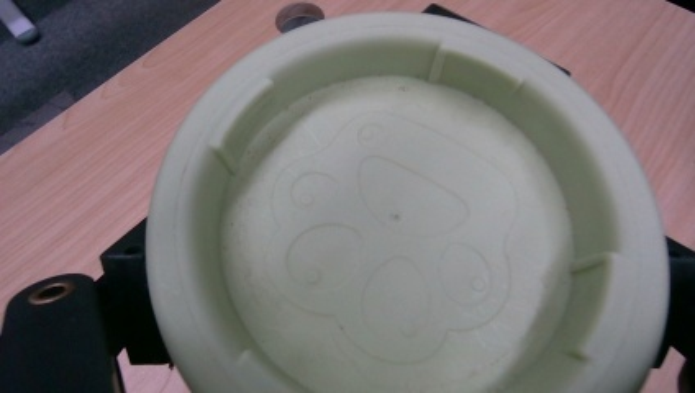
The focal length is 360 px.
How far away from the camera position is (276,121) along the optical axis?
85 millimetres

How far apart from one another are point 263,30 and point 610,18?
0.34 meters

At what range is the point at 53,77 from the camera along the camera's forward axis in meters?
1.15

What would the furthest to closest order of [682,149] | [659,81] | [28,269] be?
[659,81]
[682,149]
[28,269]

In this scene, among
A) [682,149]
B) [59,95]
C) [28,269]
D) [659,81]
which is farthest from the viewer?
[59,95]

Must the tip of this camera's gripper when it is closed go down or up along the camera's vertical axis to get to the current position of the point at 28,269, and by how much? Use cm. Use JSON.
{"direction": "down", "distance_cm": 4.8}

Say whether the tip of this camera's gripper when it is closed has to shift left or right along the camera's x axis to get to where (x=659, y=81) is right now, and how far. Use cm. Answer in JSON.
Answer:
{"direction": "right", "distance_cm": 26.5}

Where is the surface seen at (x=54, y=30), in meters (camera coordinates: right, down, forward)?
(-1.022, -0.583, 1.237)

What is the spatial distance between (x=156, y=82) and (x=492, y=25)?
32.6 centimetres

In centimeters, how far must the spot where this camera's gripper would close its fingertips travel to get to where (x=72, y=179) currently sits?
29.9

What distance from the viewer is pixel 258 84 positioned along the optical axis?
0.08 m

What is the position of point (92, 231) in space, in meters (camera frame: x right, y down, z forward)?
(-0.197, 0.028, 0.273)

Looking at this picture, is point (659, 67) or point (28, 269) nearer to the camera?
point (28, 269)

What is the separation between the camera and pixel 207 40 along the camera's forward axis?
35.0 cm

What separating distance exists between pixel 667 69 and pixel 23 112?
1510 mm

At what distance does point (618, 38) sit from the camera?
33.1cm

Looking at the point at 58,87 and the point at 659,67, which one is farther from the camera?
the point at 58,87

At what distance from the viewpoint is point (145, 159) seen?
298mm

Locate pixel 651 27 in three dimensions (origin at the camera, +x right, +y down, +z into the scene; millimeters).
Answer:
(290, -160, 334)

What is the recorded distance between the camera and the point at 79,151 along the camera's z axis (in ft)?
0.99

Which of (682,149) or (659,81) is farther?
(659,81)

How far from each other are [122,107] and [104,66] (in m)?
1.09

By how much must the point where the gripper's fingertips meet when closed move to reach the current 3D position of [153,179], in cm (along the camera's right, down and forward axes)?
(-16.9, -2.0, 17.7)

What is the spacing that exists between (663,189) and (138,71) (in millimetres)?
461

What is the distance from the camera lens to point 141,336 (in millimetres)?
68

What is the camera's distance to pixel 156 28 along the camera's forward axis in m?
1.23

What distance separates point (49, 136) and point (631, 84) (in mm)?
515
